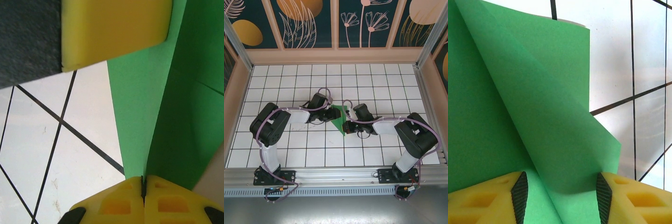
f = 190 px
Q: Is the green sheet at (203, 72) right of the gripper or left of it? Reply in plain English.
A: Right, that's it.
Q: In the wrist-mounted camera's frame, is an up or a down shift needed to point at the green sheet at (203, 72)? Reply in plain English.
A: The gripper should go up.
